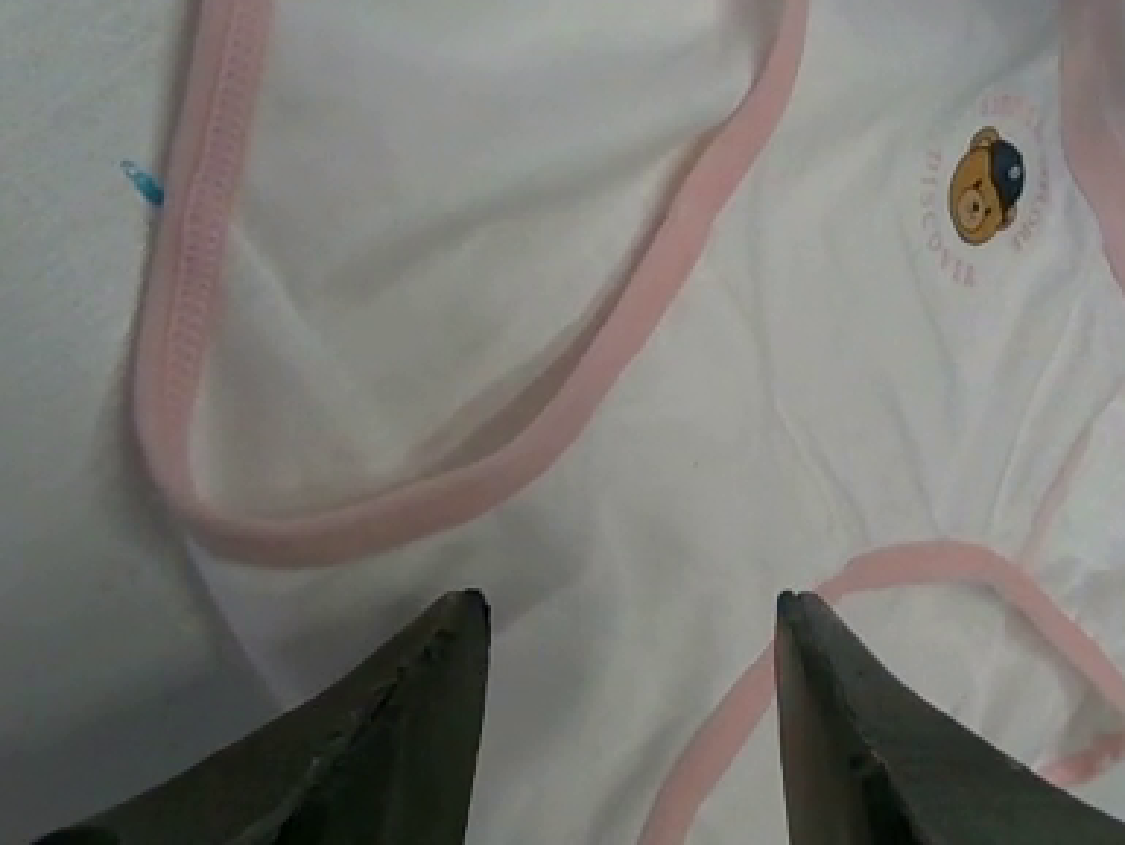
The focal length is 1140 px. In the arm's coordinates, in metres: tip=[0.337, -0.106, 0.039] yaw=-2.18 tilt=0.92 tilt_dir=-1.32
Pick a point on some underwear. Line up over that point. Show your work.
Underwear: pixel (661, 232)
Going straight down, the gripper lands at: (506, 549)
Error right in the image: about 0.030 m
Error up in the image: about 0.046 m
Image right, in the arm's axes = (cos(yaw), sin(yaw)) = (cos(-2.18), sin(-2.18)) = (-0.572, -0.820)
Image up, in the arm's axes = (-sin(yaw), cos(yaw)) = (0.820, -0.572)
Move = error right * image right + error up * image up = 0.030 * (-0.572, -0.820) + 0.046 * (0.820, -0.572) = (0.021, -0.051) m
Goal = tip + move = (0.337, -0.106) + (0.021, -0.051) = (0.358, -0.157) m
Distance to move = sqrt(0.021^2 + (-0.051)^2) = 0.055 m
Already lined up (within 0.02 m)? 0.055 >= 0.02, so no
